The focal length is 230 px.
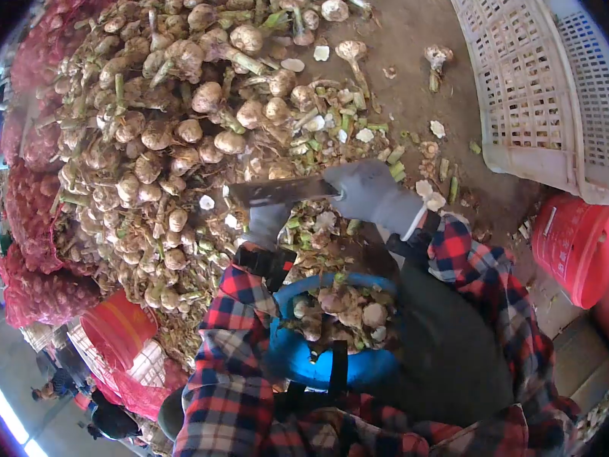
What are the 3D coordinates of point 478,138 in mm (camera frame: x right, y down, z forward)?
(376, -196, 376)

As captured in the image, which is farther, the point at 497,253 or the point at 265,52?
the point at 265,52

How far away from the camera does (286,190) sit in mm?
272

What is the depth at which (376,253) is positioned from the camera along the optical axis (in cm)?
49.4

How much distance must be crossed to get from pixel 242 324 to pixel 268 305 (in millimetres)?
44

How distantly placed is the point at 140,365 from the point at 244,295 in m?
0.843

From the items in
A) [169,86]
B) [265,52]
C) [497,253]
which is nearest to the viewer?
[497,253]

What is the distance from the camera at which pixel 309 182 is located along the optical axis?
0.291 meters

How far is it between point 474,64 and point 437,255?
1.490ft

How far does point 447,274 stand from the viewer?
24.6 cm

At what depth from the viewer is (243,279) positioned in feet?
0.952

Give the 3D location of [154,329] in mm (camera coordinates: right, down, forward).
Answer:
(-583, 390, 709)

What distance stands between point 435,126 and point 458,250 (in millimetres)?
290

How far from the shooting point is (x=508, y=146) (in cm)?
28.1

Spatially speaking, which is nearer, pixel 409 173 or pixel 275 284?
pixel 275 284

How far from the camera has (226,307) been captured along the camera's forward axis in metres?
0.280

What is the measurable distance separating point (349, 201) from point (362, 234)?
0.212m

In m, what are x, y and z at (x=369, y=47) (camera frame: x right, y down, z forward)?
(0.134, -0.376, 0.365)

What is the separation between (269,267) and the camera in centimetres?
33.4

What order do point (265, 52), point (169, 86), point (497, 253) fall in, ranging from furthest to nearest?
point (265, 52)
point (169, 86)
point (497, 253)

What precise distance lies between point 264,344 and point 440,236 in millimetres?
279

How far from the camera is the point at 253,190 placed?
0.249 m
